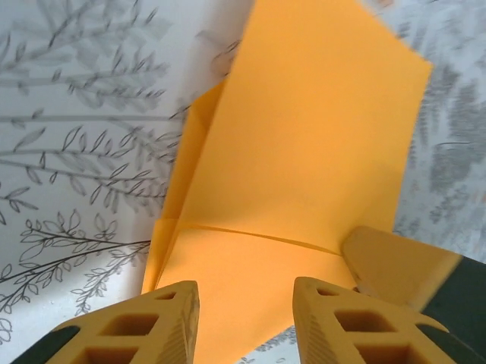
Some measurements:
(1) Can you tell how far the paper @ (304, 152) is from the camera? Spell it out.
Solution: Twelve centimetres
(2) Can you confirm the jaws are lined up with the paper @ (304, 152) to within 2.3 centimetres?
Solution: No
